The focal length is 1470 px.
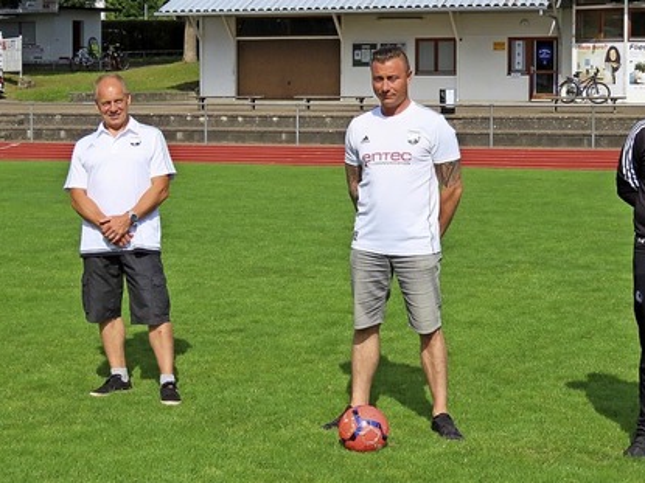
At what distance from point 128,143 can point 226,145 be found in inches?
1068

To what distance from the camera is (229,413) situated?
8276 mm

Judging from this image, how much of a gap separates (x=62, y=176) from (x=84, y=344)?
16670 millimetres

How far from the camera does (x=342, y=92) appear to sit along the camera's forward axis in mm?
48835

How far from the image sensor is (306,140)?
36.0 m

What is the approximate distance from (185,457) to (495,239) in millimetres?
9663

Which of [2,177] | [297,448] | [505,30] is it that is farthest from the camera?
[505,30]

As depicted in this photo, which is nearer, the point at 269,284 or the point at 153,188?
the point at 153,188

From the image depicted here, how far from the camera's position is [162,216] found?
1916 cm

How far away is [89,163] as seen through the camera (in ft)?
27.6

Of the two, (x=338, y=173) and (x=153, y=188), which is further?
(x=338, y=173)

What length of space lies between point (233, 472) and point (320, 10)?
41307mm

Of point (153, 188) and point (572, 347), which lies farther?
point (572, 347)

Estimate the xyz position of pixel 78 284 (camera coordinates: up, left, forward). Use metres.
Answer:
(-0.39, 2.21, 13.27)

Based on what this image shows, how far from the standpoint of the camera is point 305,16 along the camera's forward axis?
49198 mm

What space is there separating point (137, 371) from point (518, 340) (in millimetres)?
2800

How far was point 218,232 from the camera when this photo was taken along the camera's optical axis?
1733cm

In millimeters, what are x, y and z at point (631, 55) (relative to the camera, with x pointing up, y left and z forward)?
(5568, -9227, 44354)

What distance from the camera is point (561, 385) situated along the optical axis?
29.7 ft

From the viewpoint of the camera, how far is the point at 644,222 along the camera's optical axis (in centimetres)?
713

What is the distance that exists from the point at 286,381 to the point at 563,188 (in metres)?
14.9

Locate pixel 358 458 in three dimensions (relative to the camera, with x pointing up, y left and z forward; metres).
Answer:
(-1.07, -0.18, 7.28)

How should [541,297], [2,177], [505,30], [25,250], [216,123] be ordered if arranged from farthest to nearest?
[505,30] > [216,123] > [2,177] > [25,250] > [541,297]
